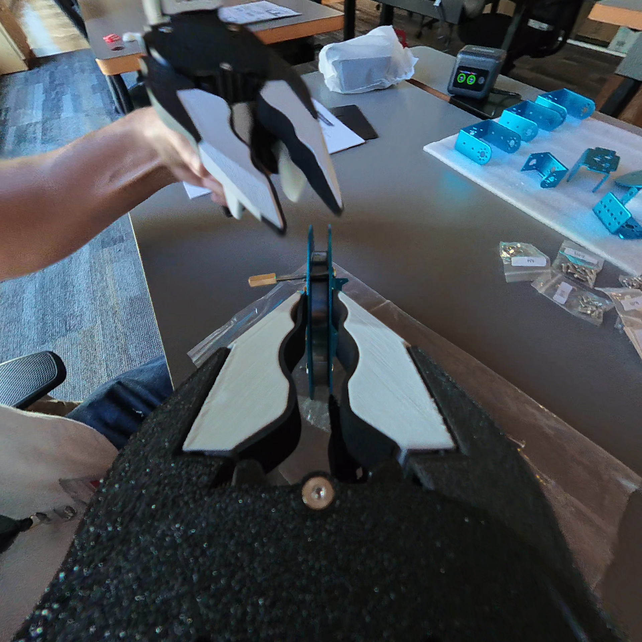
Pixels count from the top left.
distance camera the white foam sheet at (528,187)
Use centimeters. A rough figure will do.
Estimated at 35 cm.

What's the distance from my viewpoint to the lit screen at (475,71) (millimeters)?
Close to 478 mm.

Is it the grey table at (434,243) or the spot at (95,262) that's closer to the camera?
The grey table at (434,243) is closer to the camera.

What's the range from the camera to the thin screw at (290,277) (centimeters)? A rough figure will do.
Maybe 24 cm.

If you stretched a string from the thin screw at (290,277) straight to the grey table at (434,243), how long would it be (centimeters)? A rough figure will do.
Estimated: 18 cm.

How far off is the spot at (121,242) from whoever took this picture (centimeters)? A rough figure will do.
The spot at (121,242) sits about 148 cm away.

